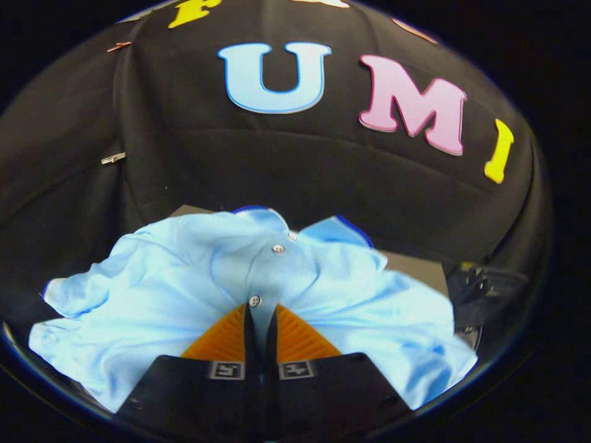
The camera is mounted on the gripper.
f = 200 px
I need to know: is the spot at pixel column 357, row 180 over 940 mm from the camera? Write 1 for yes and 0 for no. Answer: 0
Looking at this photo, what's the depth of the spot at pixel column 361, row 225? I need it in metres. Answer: Around 0.744 m
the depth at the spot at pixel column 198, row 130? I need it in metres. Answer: Around 0.573 m
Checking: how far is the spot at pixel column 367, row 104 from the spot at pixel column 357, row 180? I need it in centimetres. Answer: Around 29.3 cm
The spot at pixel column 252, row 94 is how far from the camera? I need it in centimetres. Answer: Around 48.7 cm
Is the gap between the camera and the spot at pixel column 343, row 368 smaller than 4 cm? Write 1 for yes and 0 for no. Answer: 0
